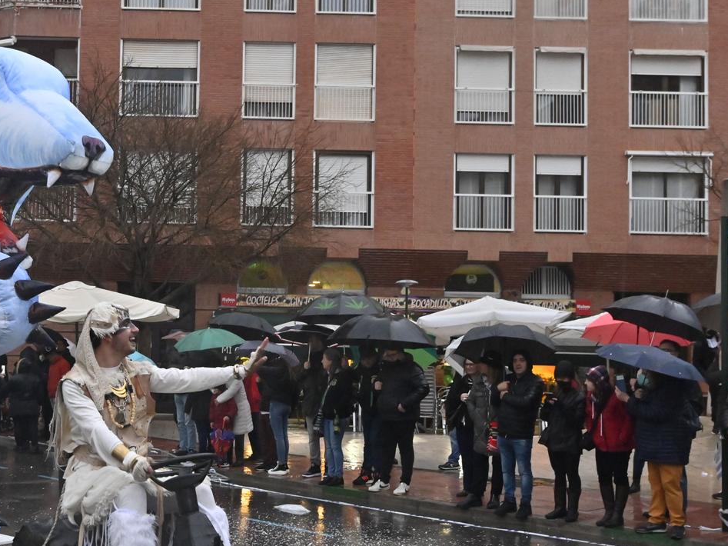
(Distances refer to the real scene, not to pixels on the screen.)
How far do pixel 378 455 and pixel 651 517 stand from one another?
10.7ft

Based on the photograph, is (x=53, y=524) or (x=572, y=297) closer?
(x=53, y=524)

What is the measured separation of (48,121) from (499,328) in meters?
6.24

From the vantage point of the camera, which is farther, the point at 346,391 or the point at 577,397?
the point at 346,391

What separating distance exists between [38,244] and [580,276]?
14.5 metres

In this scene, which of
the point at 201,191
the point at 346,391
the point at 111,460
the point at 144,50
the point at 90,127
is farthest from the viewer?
the point at 144,50

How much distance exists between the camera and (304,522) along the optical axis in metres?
9.71

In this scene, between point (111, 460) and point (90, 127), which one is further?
point (90, 127)

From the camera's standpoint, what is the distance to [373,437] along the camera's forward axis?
11.9 m

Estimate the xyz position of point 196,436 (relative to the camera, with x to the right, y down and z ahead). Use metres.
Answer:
(-2.42, 2.37, 14.20)

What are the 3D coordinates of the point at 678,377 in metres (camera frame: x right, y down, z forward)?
(2.73, 0.93, 9.31)

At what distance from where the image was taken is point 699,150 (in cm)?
2812

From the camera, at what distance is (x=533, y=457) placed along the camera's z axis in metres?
16.0

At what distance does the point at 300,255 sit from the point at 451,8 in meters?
8.27

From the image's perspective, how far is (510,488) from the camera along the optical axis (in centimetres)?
1048

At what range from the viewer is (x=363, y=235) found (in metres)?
27.0

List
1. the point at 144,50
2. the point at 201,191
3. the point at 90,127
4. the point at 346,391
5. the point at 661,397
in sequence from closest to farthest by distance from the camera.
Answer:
the point at 90,127 → the point at 661,397 → the point at 346,391 → the point at 201,191 → the point at 144,50

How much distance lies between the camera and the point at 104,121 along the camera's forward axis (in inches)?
843

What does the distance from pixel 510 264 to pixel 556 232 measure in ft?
5.10

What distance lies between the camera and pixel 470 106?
28.0 metres

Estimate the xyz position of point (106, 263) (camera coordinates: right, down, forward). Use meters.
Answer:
(-6.31, -0.25, 23.94)

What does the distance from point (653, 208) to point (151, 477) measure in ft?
84.8

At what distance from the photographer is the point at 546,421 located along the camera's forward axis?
33.5 ft
